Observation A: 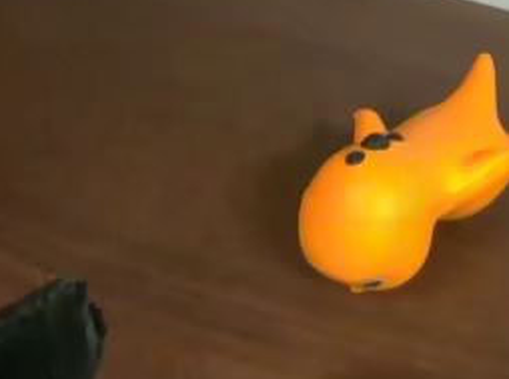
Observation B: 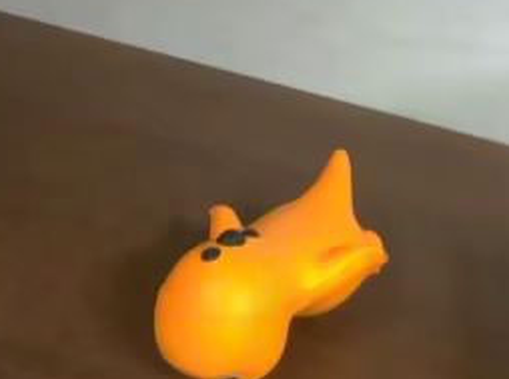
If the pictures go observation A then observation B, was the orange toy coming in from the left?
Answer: no
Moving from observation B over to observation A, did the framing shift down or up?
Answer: down
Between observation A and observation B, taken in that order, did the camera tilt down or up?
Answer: up
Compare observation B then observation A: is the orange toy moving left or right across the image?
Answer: right
